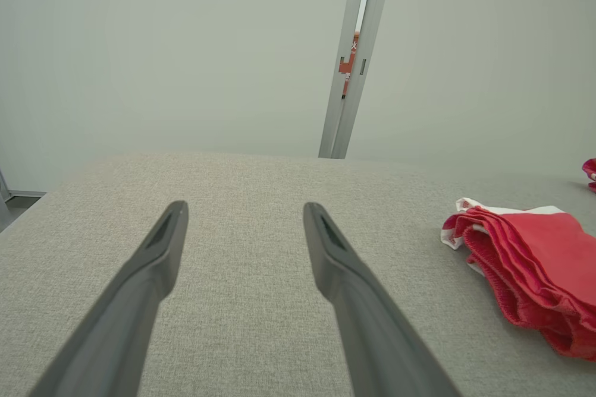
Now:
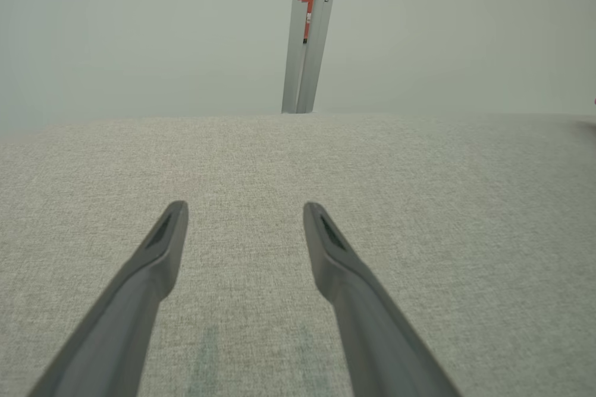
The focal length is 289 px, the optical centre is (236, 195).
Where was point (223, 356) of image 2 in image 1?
[283, 283]
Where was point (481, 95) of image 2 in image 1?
[499, 156]
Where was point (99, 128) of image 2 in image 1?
[189, 156]
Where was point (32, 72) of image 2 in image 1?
[126, 110]
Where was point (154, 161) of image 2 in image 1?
[232, 180]
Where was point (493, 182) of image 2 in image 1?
hidden
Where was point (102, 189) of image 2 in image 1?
[201, 193]
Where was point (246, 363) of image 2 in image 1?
[297, 287]
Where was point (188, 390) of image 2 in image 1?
[265, 295]
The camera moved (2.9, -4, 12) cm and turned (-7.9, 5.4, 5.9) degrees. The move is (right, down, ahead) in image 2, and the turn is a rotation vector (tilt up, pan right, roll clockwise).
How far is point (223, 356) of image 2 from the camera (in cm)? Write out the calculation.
Match in image 1: (283, 283)
Lens distortion: small
With the camera's turn undone = (283, 283) rotated by (7.9, -5.4, -5.9) degrees = (261, 237)
Shift in y = 237 − 356 = -119 px
Pixels from centre = 237 − 195 = 42 px
Depth = (focal length × move down − pixels from centre × move ahead) ÷ shift = (289 × (-4) − 42 × 12) ÷ (-119) = (-1156 − 504) ÷ (-119) = -1660 ÷ (-119) = 13.9 cm
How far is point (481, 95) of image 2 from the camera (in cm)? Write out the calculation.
Match in image 1: (499, 156)
Lens distortion: too large to triangulate
Depth ≈ 68.9 cm
